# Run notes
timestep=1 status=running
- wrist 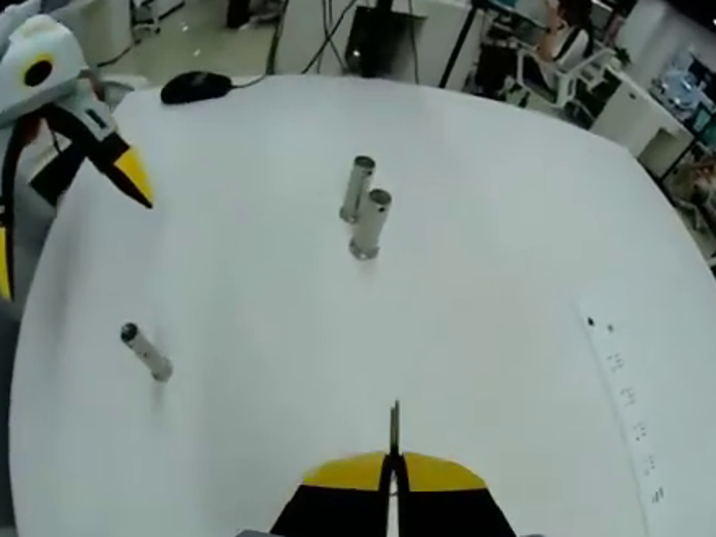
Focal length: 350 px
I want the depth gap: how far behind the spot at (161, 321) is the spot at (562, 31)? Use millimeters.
Something like 1023 mm.
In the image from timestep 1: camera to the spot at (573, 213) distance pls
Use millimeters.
The spot at (573, 213) sits about 427 mm away.
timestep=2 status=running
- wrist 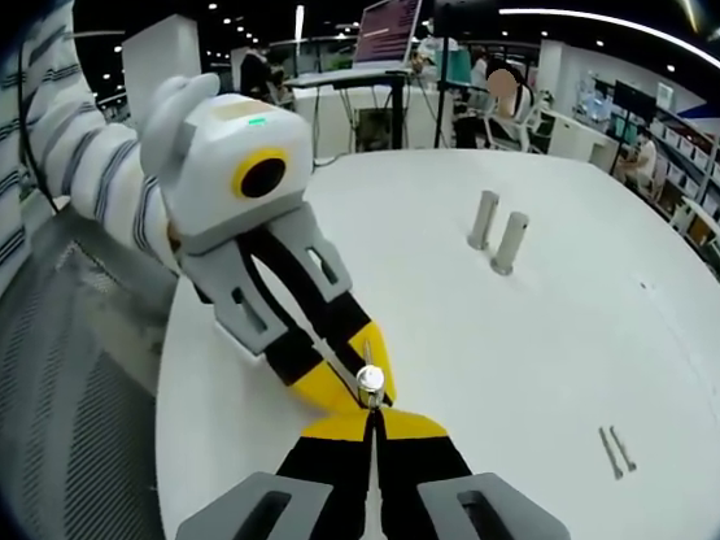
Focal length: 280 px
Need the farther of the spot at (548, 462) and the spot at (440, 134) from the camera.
The spot at (440, 134), it's more distant.
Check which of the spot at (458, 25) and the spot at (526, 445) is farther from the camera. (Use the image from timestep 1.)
The spot at (458, 25), I'd say.
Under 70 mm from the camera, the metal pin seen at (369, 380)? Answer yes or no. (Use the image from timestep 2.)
no
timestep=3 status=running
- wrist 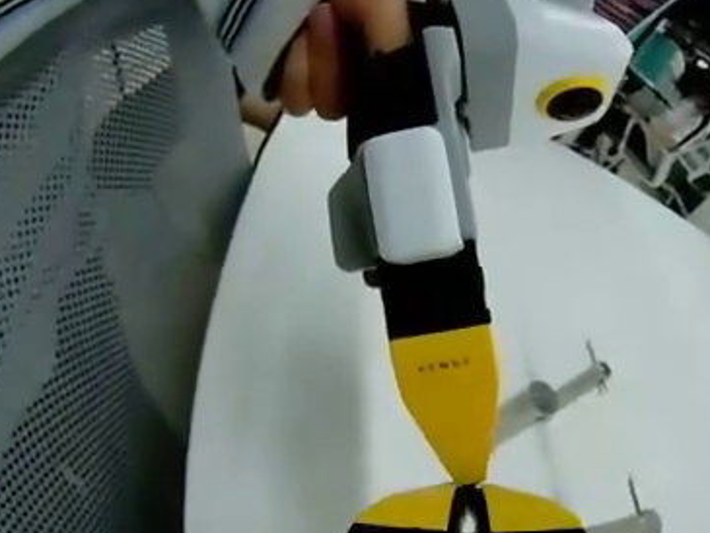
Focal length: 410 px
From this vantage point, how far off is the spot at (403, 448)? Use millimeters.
I'd estimate 205 mm.
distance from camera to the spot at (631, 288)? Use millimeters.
The camera is 392 mm from the spot at (631, 288).
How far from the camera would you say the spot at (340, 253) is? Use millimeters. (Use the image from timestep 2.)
285 mm from the camera.
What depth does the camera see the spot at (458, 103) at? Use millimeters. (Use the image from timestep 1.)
The depth is 548 mm.
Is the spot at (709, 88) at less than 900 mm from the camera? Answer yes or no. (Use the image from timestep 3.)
no
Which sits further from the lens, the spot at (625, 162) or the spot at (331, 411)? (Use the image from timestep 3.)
The spot at (625, 162), by depth.
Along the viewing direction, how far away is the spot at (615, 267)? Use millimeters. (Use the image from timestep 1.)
Somewhere near 382 mm.
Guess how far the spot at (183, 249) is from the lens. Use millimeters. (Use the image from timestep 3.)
Close to 235 mm.
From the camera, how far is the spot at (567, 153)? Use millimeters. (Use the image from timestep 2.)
Estimated at 2238 mm.
